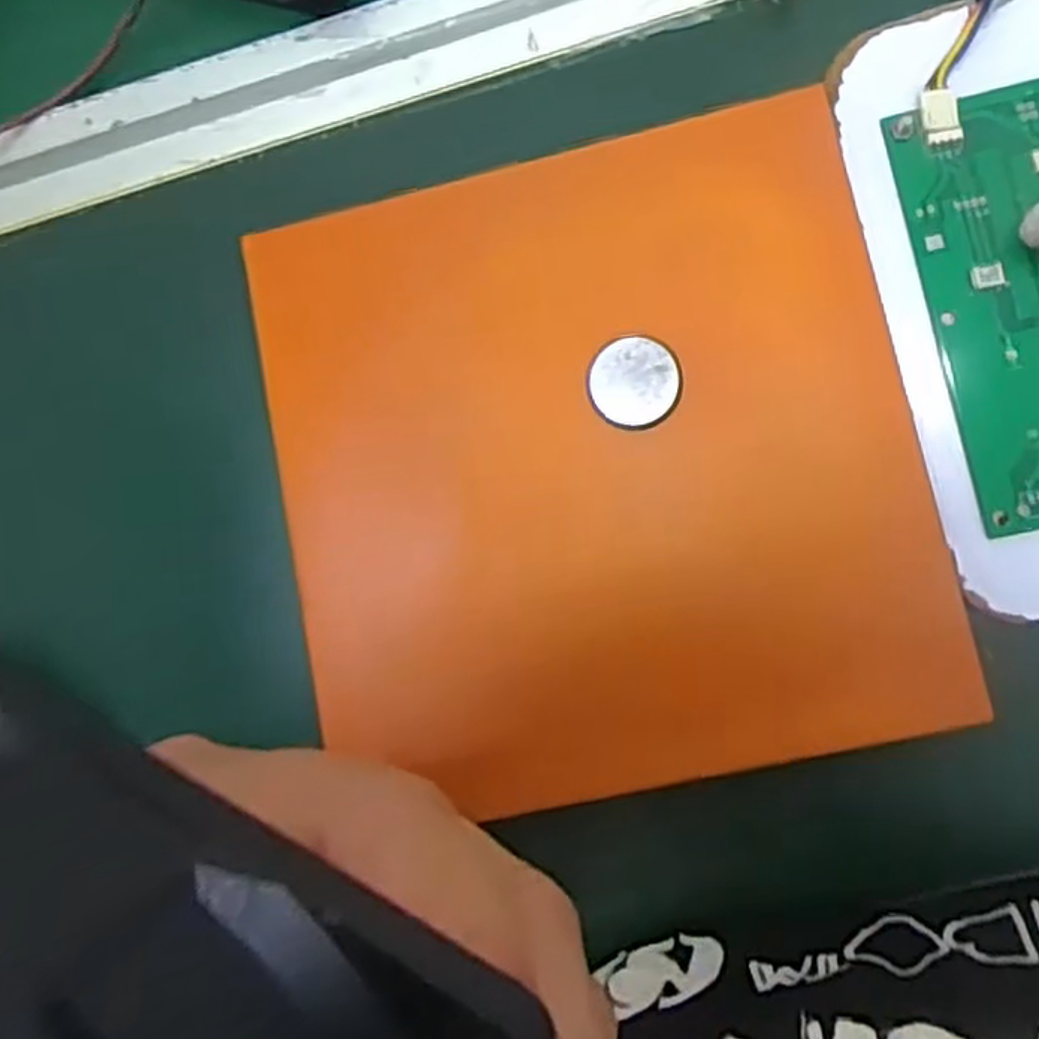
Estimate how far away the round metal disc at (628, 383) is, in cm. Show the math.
Edge pixels: (585, 381), (683, 381)
Actual size ≈ 3.1 cm
Size in pixels = 683 - 585 = 98 px
Focal length ≈ 950 px
Distance from the camera = focal length * actual size / size in pixels = 950 * 3.1 / 98 = 30.1 cm
